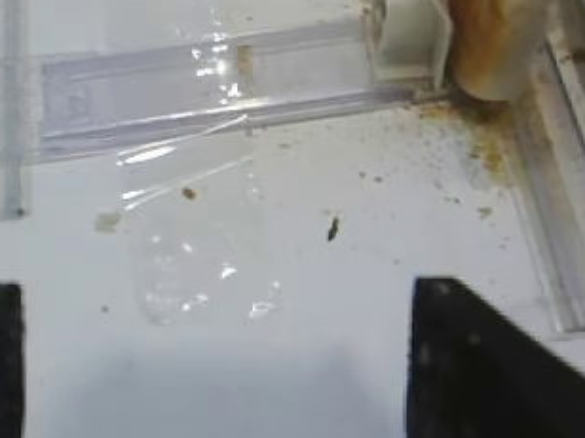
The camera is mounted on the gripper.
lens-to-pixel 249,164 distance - 30.6 centimeters
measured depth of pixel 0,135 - 31.1 centimeters
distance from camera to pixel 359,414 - 27.5 centimeters
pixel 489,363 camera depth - 9.6 centimeters
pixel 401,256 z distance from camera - 29.3 centimeters
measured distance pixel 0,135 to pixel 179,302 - 8.8 centimeters
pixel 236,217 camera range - 29.9 centimeters
